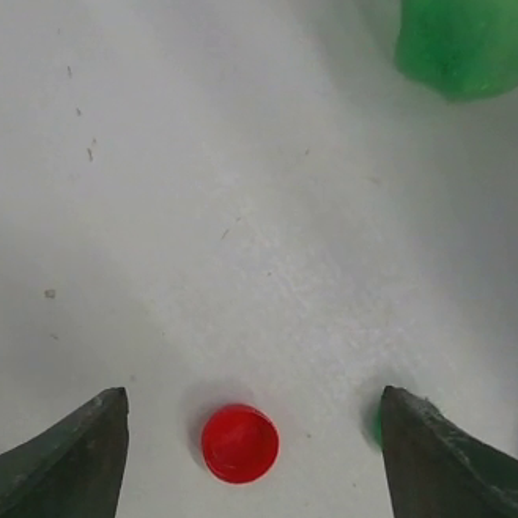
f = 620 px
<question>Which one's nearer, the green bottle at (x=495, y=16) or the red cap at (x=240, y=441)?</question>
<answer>the green bottle</answer>
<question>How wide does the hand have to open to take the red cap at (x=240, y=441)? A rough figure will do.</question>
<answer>3 cm</answer>
